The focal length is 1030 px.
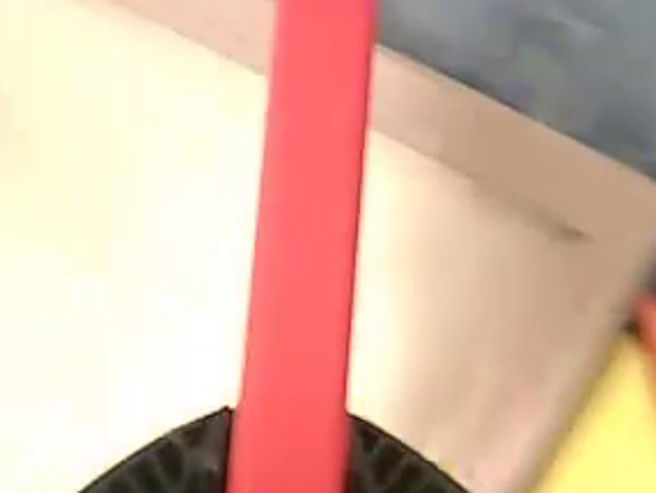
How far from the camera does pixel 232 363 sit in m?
0.161

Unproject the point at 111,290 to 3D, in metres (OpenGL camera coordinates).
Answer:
(-0.033, -0.007, -0.158)

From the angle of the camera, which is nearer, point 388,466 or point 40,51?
point 388,466

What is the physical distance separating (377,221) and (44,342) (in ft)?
0.182

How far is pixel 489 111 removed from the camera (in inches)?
5.60

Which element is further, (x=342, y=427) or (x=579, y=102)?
(x=579, y=102)

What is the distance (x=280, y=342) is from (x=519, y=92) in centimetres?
6.5

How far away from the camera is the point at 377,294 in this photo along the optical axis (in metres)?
0.152

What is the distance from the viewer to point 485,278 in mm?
149

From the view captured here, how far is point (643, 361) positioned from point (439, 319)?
3.2 centimetres

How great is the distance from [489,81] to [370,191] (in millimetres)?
24

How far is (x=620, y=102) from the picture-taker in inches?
5.90

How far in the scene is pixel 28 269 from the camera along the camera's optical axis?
0.158m

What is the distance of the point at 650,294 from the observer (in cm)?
15.5

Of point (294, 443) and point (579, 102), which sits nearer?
point (294, 443)

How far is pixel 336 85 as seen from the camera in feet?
0.355

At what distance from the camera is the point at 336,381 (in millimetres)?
103

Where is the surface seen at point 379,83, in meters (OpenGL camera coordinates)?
(0.007, 0.022, -0.142)

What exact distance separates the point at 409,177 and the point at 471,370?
0.031m

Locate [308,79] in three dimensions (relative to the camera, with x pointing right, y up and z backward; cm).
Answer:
(-0.2, 1.7, -10.8)

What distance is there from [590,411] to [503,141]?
0.045 metres
